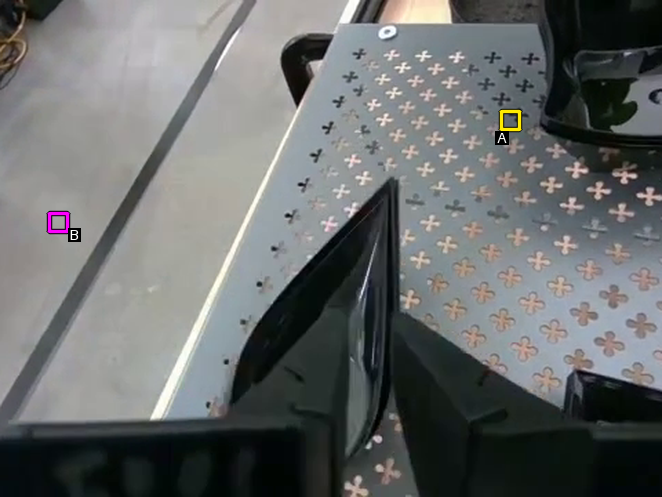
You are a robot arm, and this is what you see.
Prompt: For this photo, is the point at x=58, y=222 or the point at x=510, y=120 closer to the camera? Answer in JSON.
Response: {"value": "point at x=510, y=120"}

